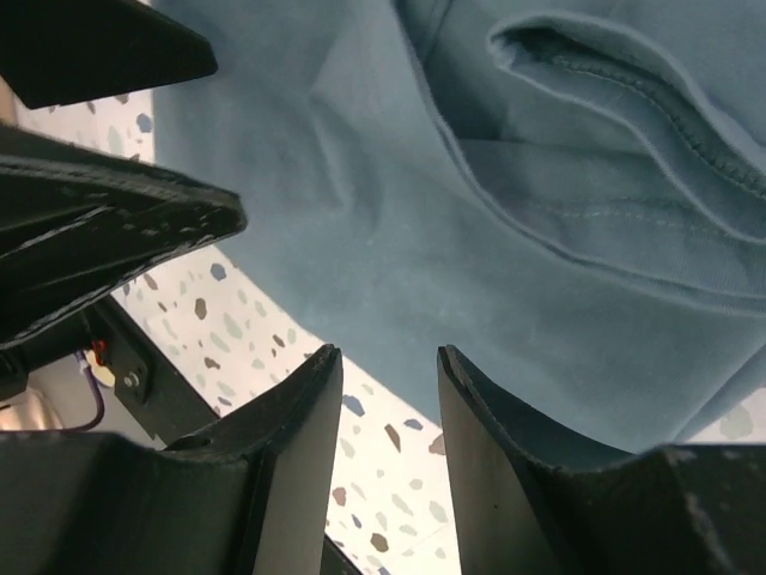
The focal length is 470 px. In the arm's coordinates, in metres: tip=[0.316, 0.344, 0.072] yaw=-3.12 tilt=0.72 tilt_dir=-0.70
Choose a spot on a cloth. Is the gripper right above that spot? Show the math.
Cloth: at (522, 182)
Going straight down, the gripper lands at: (459, 295)
Error right in the picture: about 0.021 m
Error up in the picture: about 0.048 m
Picture right, in the arm's axes = (cos(yaw), sin(yaw)) = (cos(-3.12), sin(-3.12)) = (-1.000, -0.022)
Picture up, in the arm's axes = (-sin(yaw), cos(yaw)) = (0.022, -1.000)
Move = error right * picture right + error up * picture up = 0.021 * (-1.000, -0.022) + 0.048 * (0.022, -1.000) = (-0.020, -0.048) m
Target = tip + move = (0.316, 0.344) + (-0.020, -0.048) = (0.296, 0.296) m
Length of the move = sqrt((-0.020)^2 + (-0.048)^2) = 0.052 m
Lined up (within 0.02 m)? 0.052 >= 0.02, so no
